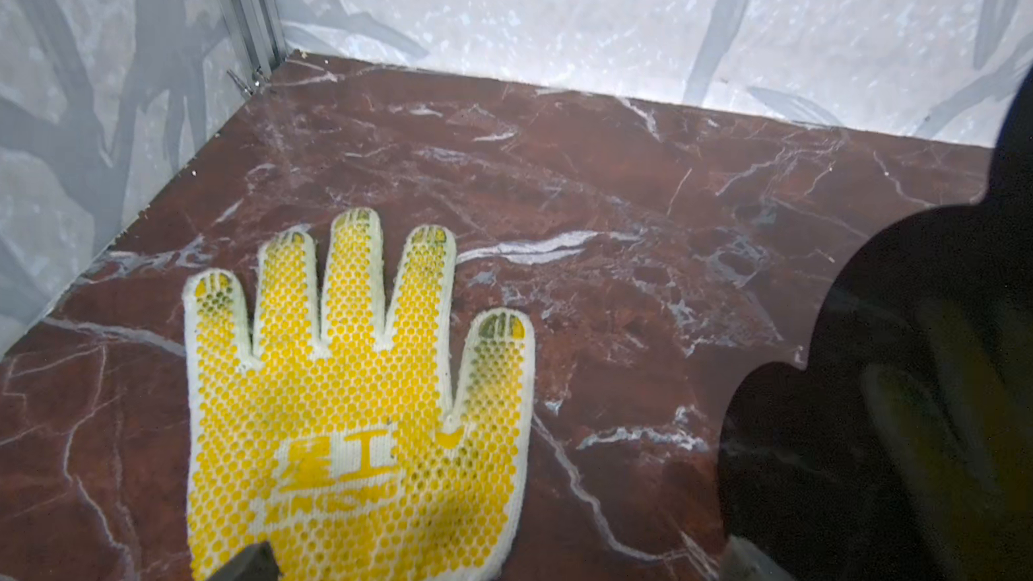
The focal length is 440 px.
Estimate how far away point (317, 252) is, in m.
0.238
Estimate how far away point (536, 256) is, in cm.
24.8
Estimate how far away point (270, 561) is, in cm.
9.5
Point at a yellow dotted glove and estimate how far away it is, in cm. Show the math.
Pixel: (346, 465)
Opposite edges: (190, 463), (525, 457)
Span in the image = √((525 − 190)² + (463 − 457)²) = 335 px
Actual span ≈ 12.3 cm
Depth = focal length × actual span ÷ span in the image = 440 × 12.3 ÷ 335 = 16.2 cm
